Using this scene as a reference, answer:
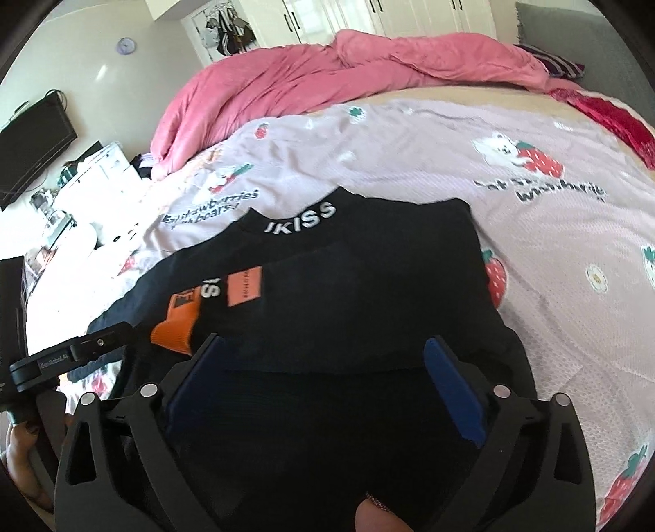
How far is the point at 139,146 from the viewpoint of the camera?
4.949 feet

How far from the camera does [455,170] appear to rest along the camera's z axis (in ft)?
0.977

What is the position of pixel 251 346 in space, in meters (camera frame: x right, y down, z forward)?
(-0.062, 0.065, 0.197)

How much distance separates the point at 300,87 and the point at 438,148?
2.243ft

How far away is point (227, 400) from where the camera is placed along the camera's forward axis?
0.174 m

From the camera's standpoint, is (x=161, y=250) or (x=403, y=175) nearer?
(x=403, y=175)

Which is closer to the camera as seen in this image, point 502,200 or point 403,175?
point 502,200

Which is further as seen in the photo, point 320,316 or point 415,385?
point 320,316

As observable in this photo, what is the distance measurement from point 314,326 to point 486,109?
0.582 meters

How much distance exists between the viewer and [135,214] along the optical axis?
645 mm

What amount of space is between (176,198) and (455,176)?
0.627 meters

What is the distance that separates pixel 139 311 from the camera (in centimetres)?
27.8

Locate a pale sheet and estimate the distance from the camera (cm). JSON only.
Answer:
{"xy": [532, 245], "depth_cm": 18.8}

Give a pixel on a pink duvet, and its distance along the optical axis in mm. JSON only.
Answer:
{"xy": [327, 77], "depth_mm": 743}

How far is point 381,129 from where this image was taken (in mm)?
442

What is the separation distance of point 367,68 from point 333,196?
2.566 feet

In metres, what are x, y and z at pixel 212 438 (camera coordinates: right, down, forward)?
(-0.089, 0.135, 0.151)

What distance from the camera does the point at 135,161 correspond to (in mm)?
1324

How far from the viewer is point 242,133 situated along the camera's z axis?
2.182ft
